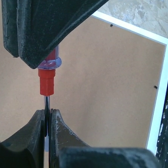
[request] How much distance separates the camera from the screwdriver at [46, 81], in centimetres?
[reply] 10.7 cm.
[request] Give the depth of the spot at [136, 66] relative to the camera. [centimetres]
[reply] 33.1 cm.
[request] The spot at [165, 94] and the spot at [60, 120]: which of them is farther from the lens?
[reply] The spot at [165, 94].
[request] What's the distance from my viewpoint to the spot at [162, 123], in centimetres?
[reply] 31.3 cm.
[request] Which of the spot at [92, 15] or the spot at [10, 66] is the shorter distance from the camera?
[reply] The spot at [10, 66].
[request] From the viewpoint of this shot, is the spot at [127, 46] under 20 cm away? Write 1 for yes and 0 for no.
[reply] 0
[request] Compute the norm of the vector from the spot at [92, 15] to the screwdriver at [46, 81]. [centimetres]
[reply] 28.2 cm.
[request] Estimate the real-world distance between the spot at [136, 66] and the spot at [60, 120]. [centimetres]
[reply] 25.4 cm.
